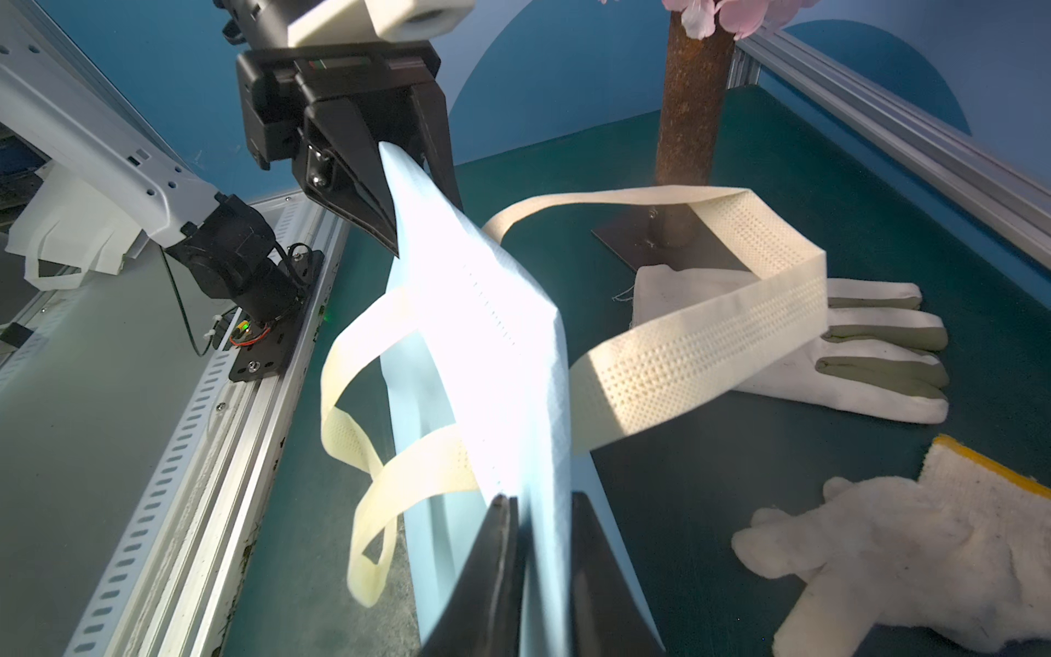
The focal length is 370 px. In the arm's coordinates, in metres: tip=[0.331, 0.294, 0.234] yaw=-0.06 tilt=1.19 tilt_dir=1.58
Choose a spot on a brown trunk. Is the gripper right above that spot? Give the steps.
Brown trunk: at (698, 60)
Where the gripper would land: (528, 518)
Offset right in the image: about 0.130 m
Offset up in the image: about 0.304 m
Image right, in the arm's axes = (cos(yaw), sin(yaw)) = (cos(-0.06), sin(-0.06)) = (0.998, -0.060)
Image up, in the arm's axes = (-sin(yaw), cos(yaw)) = (0.060, 0.998)
Move = offset right * image right + offset up * image up = 0.130 * (0.998, -0.060) + 0.304 * (0.060, 0.998) = (0.148, 0.296) m
Goal = tip + move = (0.331, 0.294) + (0.148, 0.296) = (0.479, 0.590) m
Distance to move = sqrt(0.148^2 + 0.296^2) = 0.331 m
Lined up (within 0.02 m)? 0.331 >= 0.02, so no
